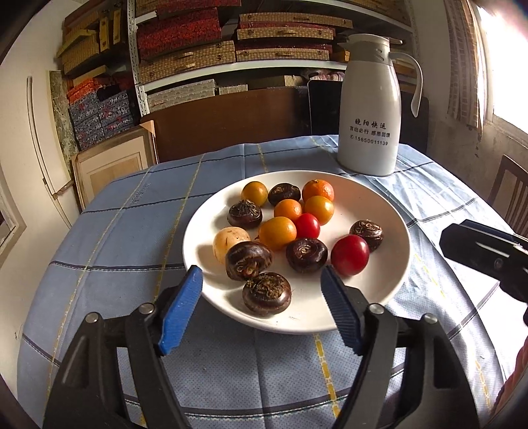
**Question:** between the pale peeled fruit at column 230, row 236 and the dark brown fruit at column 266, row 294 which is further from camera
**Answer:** The pale peeled fruit sits farther back.

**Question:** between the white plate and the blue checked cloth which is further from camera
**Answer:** The white plate sits farther back.

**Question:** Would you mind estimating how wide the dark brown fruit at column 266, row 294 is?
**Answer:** Something like 4.0 cm.

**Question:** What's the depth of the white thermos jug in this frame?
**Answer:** I'd say 28.9 cm.

